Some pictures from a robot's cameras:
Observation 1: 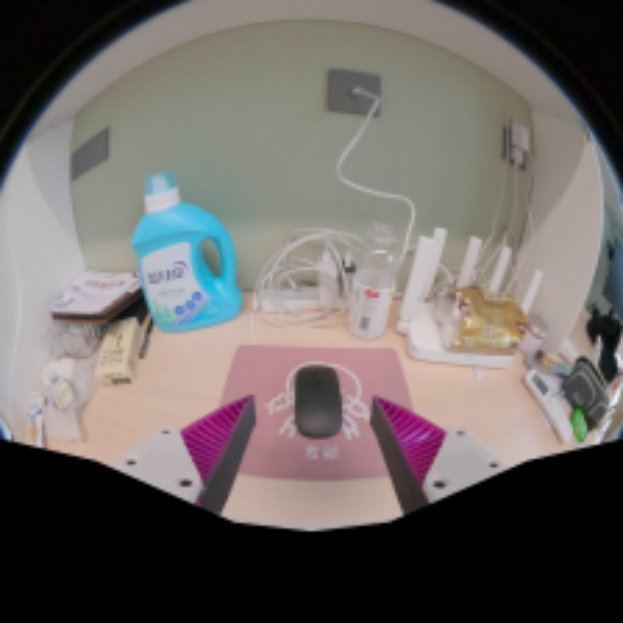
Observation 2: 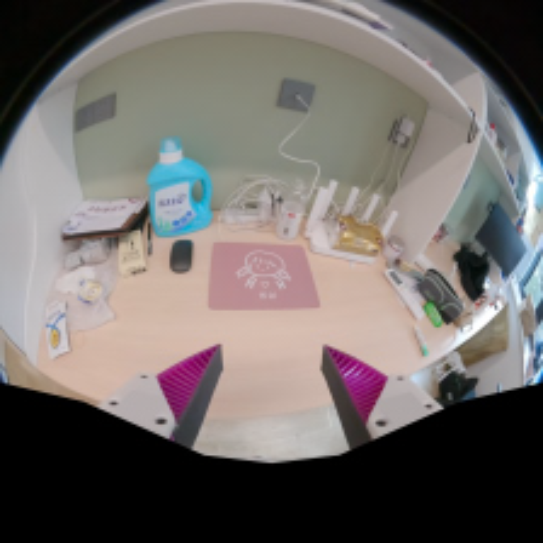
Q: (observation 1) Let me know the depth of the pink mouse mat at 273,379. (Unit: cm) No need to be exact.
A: 33
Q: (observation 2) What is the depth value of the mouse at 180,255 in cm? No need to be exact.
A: 49
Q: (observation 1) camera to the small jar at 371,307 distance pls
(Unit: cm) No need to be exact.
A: 36
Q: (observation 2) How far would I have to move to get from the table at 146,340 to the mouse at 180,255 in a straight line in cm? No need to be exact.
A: 22
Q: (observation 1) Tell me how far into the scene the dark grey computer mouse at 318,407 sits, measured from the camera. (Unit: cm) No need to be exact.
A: 27
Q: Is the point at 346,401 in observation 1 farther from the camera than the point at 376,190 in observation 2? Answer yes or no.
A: No.
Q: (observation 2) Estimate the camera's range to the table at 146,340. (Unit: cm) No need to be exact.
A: 36
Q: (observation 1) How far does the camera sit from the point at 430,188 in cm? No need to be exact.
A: 37
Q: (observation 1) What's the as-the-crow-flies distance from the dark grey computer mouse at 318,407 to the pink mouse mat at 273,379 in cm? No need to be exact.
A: 9
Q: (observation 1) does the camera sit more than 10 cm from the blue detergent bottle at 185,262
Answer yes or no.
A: Yes.
